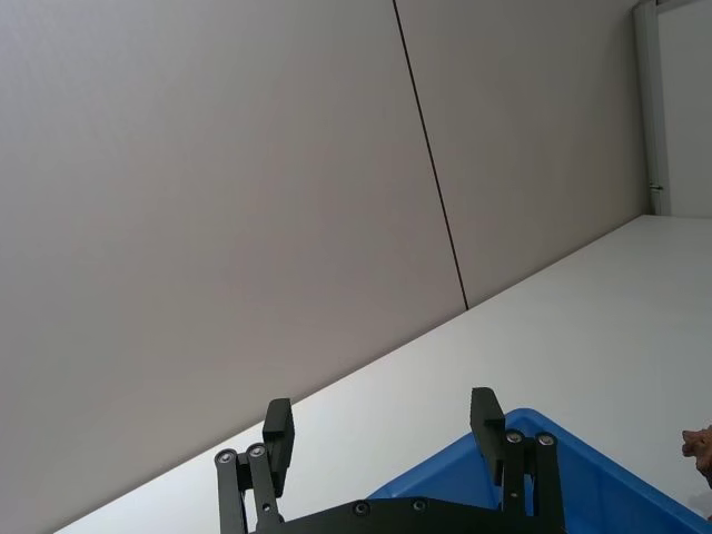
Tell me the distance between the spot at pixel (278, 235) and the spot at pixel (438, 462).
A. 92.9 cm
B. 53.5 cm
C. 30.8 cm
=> C
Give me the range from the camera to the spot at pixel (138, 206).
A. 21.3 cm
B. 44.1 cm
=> B
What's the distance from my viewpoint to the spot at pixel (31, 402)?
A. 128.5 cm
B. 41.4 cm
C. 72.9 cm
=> B
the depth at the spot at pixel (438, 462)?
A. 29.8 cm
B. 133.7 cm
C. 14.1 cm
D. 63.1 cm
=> A
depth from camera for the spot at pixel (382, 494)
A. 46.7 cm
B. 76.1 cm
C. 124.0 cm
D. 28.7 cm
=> D
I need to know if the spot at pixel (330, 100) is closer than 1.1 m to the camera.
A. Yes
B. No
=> A
